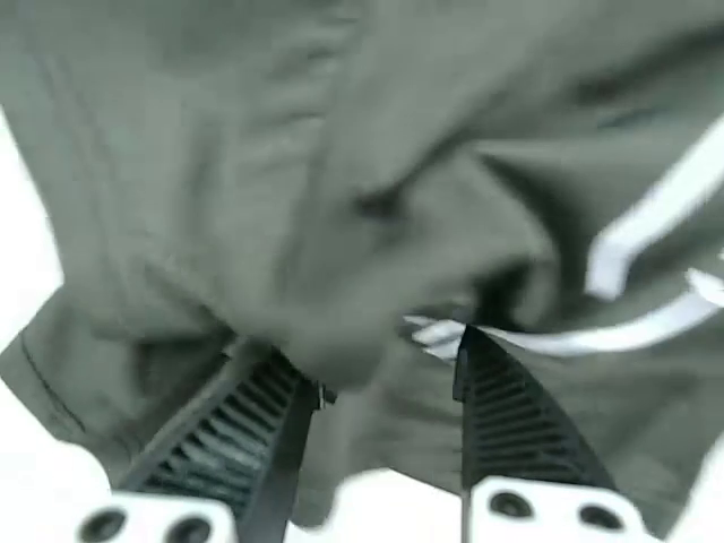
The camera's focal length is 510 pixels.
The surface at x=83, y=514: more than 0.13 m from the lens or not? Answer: no
